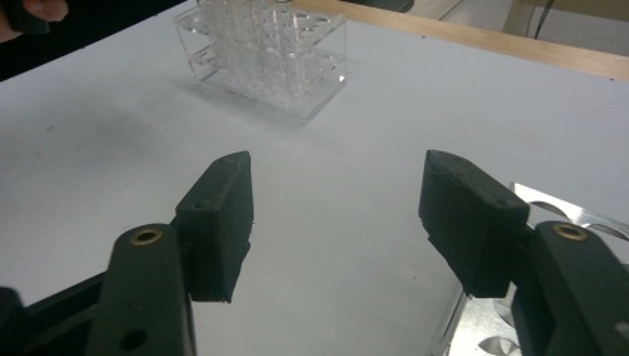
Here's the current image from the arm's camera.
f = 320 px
checking depth order, the surface at <485, 200> or the surface at <278, 282> nearer the camera? Format: JSON
Answer: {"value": "surface at <485, 200>"}
The surface at <528, 17> is how far from the camera (meters)? Format: JSON
Answer: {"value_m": 1.287}
Depth estimate for the surface at <156, 172>, please. Give it in meters. Format: JSON
Answer: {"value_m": 0.281}
